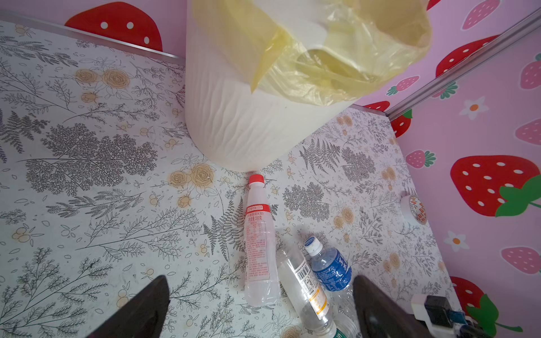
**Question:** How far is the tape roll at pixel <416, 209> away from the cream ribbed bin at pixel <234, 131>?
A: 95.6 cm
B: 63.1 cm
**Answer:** B

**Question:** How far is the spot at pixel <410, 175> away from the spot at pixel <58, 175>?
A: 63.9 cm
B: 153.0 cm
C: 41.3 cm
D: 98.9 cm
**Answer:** D

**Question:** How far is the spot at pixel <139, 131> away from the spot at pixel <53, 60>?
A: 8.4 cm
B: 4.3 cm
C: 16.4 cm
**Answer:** C

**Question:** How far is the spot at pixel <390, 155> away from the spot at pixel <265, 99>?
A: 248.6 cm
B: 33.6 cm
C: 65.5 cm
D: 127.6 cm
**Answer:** C

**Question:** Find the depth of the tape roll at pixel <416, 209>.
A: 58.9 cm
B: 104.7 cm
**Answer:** A

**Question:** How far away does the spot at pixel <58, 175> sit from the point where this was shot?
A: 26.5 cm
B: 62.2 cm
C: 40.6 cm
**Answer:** A

